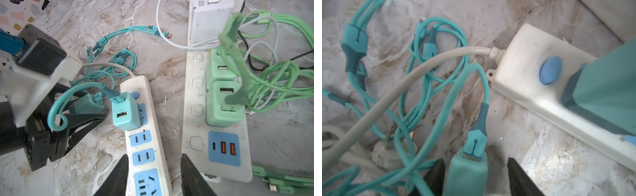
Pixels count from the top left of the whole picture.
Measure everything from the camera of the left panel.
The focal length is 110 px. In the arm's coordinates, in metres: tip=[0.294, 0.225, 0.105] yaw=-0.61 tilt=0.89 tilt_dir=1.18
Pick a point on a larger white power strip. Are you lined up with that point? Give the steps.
Larger white power strip: pixel (195, 119)
Spot straight below the gripper: (169, 154)
Gap right in the picture ~ 0.042 m
Gap up in the picture ~ 0.044 m
Picture right, in the arm's axes = (cos(yaw), sin(yaw)) = (cos(-0.61), sin(-0.61)) = (0.820, -0.573)
Picture up, in the arm's axes = (-sin(yaw), cos(yaw)) = (0.573, 0.820)
Move = gap right * picture right + gap up * picture up = 0.042 * (0.820, -0.573) + 0.044 * (0.573, 0.820) = (0.060, 0.012) m
Goal = tip + move = (0.294, 0.225) + (0.060, 0.012) = (0.354, 0.237) m
Length of the move = sqrt(0.060**2 + 0.012**2) = 0.061 m
Lined up (within 0.02 m)? 0.061 >= 0.02, so no
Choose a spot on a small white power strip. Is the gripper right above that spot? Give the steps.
Small white power strip: pixel (144, 169)
Spot straight below the gripper: (169, 154)
Gap right in the picture ~ -0.032 m
Gap up in the picture ~ -0.017 m
Picture right, in the arm's axes = (cos(yaw), sin(yaw)) = (cos(-0.61), sin(-0.61)) = (0.820, -0.573)
Picture up, in the arm's axes = (-sin(yaw), cos(yaw)) = (0.573, 0.820)
Move = gap right * picture right + gap up * picture up = -0.032 * (0.820, -0.573) + (-0.017) * (0.573, 0.820) = (-0.036, 0.004) m
Goal = tip + move = (0.294, 0.225) + (-0.036, 0.004) = (0.258, 0.229) m
Length of the move = sqrt((-0.036)**2 + 0.004**2) = 0.036 m
Lined up (within 0.02 m)? 0.036 >= 0.02, so no
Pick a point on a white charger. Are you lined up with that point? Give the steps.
White charger: pixel (210, 20)
Spot straight below the gripper: (169, 154)
Gap right in the picture ~ 0.075 m
Gap up in the picture ~ 0.163 m
Picture right, in the arm's axes = (cos(yaw), sin(yaw)) = (cos(-0.61), sin(-0.61)) = (0.820, -0.573)
Picture up, in the arm's axes = (-sin(yaw), cos(yaw)) = (0.573, 0.820)
Move = gap right * picture right + gap up * picture up = 0.075 * (0.820, -0.573) + 0.163 * (0.573, 0.820) = (0.155, 0.091) m
Goal = tip + move = (0.294, 0.225) + (0.155, 0.091) = (0.449, 0.316) m
Length of the move = sqrt(0.155**2 + 0.091**2) = 0.180 m
Lined up (within 0.02 m)? 0.180 >= 0.02, so no
